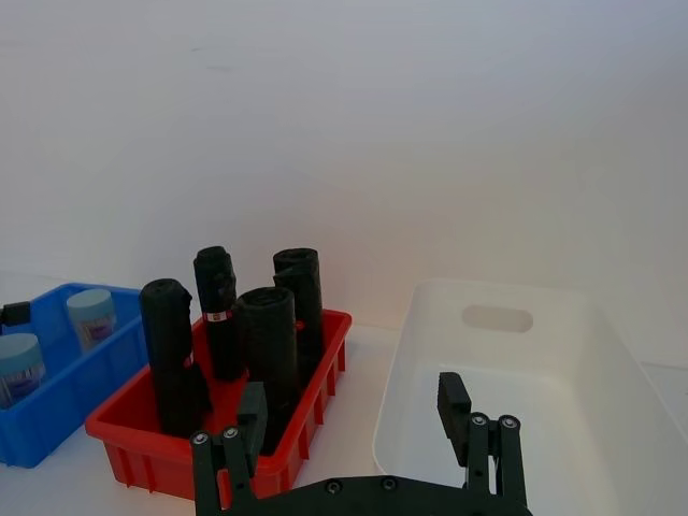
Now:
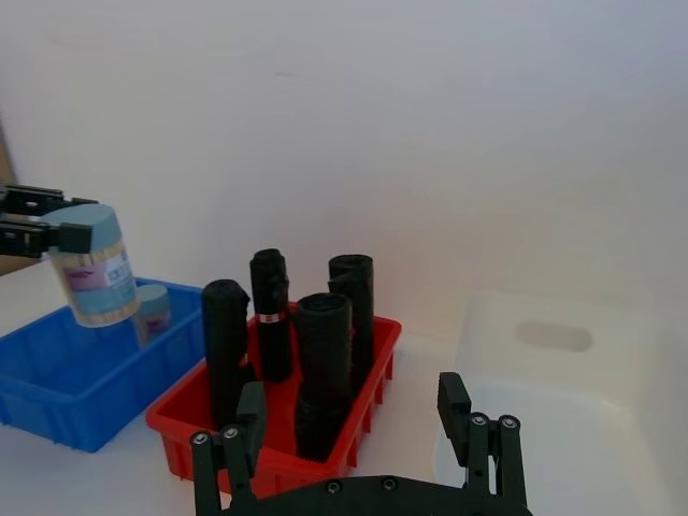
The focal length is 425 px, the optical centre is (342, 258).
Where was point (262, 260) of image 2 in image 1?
[206, 258]
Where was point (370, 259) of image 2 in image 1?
[314, 252]
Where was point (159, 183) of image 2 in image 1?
[99, 183]
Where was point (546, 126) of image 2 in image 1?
[481, 116]
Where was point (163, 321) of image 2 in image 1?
[109, 327]
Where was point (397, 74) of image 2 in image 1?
[336, 68]
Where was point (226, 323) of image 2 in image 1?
[167, 323]
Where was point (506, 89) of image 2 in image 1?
[442, 81]
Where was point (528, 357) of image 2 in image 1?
[473, 340]
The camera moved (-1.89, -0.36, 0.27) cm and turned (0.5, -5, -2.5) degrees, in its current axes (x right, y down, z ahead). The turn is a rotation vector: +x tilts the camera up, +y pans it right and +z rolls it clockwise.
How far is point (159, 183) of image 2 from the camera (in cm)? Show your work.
Match in image 1: (99, 183)
Lens distortion: small
Corrected for the turn = (99, 183) rotated by (-0.5, 5, 2.5) degrees = (150, 181)
Parallax in x = 150 - 159 = -9 px, too small to triangulate
Estimated depth: about 69.8 cm
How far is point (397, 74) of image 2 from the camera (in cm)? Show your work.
Match in image 1: (336, 68)
Lens distortion: small
Corrected for the turn = (336, 68) rotated by (-0.5, 5, 2.5) degrees = (381, 73)
Parallax in x = 381 - 397 = -16 px
Pixels from centre = 381 - 342 = 39 px
Depth = (focal length * move right - pixels from centre * move ahead) / parallax = (425 * (-1.89) - 39 * 0.27) / (-16) = (-803.25 - 10.53) / (-16) = -813.78 / (-16) = 50.9 cm
